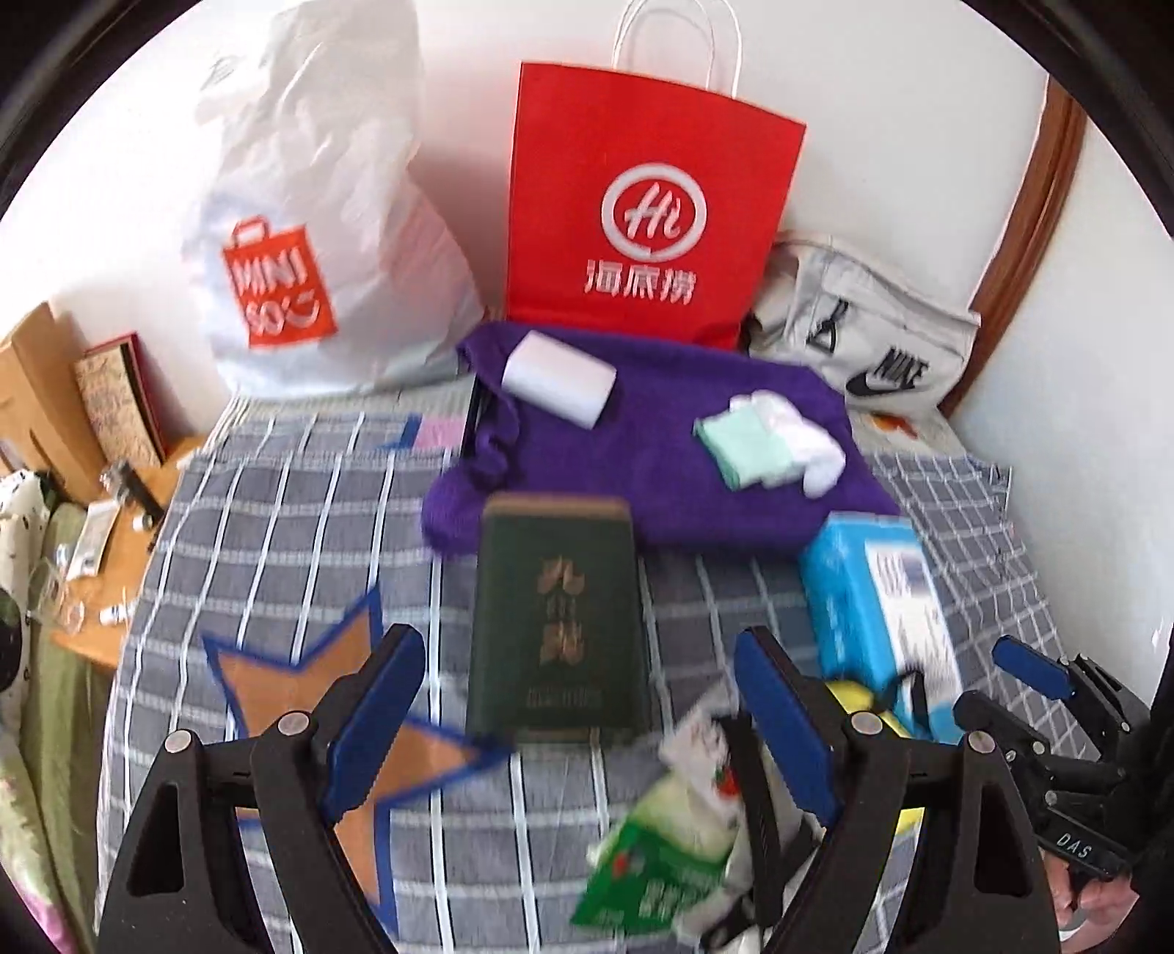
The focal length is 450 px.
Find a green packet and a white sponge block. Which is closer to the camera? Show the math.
Green packet: at (661, 867), depth ≈ 14.9 cm
White sponge block: at (560, 379), depth ≈ 33.6 cm
Comparison: 14.9 < 33.6
Closer: green packet
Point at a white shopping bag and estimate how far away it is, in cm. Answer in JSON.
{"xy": [316, 243], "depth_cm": 20.6}
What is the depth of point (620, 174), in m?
0.269
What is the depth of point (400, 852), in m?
0.164
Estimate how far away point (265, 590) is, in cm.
23.5
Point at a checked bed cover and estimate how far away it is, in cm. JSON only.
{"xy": [279, 529], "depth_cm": 26.3}
